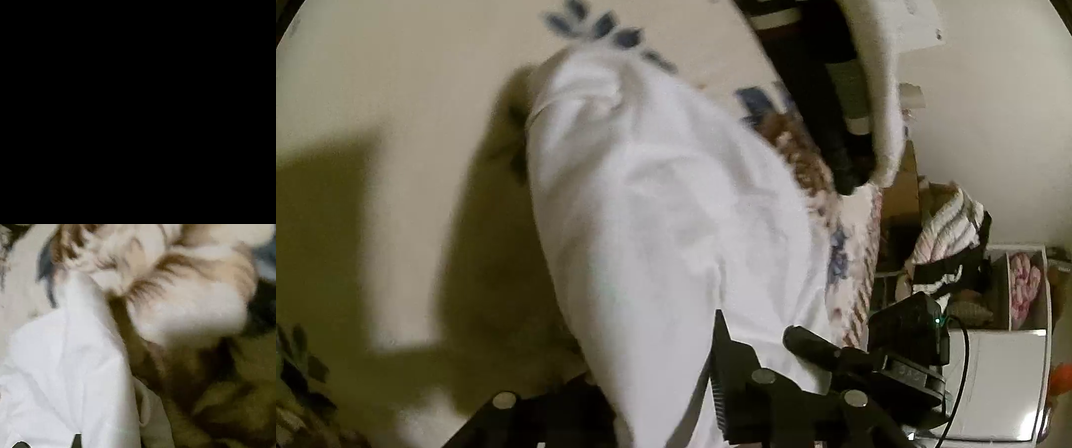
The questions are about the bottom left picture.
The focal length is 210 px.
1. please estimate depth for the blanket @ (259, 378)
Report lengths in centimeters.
Roughly 7.9 centimeters.
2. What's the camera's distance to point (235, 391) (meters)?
0.085 meters from the camera.
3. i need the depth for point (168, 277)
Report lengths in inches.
The camera is 4.3 inches from point (168, 277).
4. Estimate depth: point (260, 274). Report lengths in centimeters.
8.1 centimeters or so.
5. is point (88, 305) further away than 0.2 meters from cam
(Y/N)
N.
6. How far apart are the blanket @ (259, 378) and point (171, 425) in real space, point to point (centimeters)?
It comes to 5.5 centimeters.
